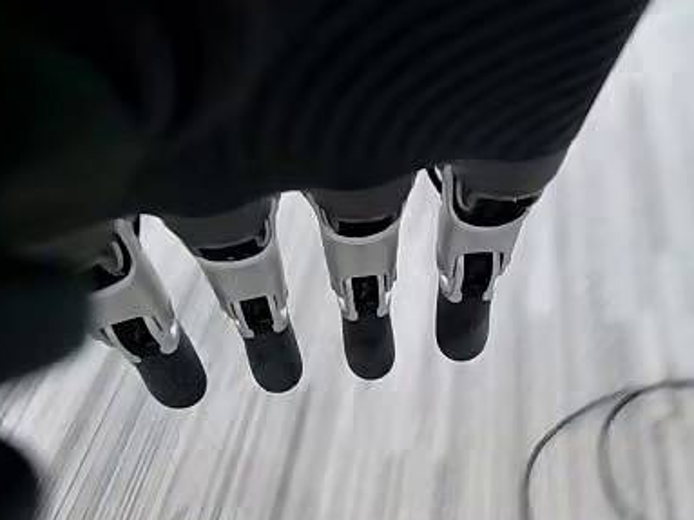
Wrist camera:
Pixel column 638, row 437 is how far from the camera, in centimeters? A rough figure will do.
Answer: Roughly 54 centimeters
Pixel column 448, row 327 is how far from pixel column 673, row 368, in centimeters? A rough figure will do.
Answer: Roughly 54 centimeters
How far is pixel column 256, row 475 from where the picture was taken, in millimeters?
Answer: Roughly 604 millimeters
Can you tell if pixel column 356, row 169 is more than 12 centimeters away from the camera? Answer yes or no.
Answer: No
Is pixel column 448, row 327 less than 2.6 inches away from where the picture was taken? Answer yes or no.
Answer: No
